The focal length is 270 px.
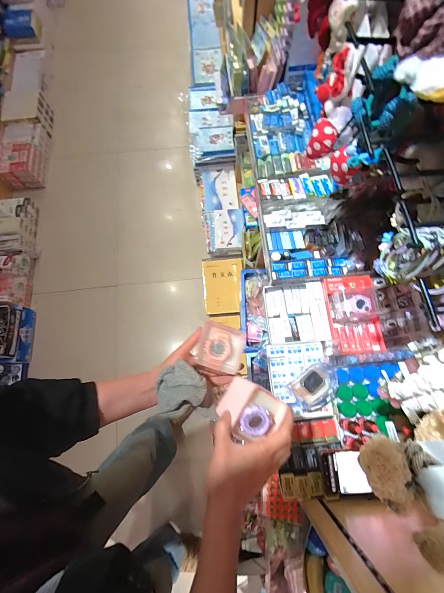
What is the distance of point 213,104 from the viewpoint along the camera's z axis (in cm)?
142.6

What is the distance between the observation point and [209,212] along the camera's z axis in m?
1.310

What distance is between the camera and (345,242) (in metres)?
0.617

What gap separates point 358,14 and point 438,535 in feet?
2.091

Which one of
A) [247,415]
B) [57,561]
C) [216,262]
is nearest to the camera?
[57,561]

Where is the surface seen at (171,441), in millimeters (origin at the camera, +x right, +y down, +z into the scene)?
(-194, 563, 1004)

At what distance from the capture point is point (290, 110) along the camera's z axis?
2.375 ft

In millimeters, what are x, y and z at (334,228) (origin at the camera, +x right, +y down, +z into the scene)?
(263, -158, 625)

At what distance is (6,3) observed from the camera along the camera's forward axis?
1.600 meters

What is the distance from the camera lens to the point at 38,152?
4.731 ft

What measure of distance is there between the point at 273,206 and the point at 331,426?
523 millimetres

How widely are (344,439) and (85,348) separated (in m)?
1.254

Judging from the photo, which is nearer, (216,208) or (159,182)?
(216,208)

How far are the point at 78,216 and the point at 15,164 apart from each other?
424mm

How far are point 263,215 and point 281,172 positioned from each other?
0.133 meters

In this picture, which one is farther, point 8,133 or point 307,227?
point 8,133

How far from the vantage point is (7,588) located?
0.566 feet

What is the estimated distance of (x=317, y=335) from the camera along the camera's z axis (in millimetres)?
592

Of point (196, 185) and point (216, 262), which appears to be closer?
point (216, 262)

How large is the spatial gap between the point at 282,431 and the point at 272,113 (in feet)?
2.533

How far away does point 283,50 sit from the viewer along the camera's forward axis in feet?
2.334

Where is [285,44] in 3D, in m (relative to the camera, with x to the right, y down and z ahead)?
(0.160, -0.624, 0.689)

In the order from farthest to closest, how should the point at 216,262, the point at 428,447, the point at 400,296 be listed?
1. the point at 216,262
2. the point at 400,296
3. the point at 428,447
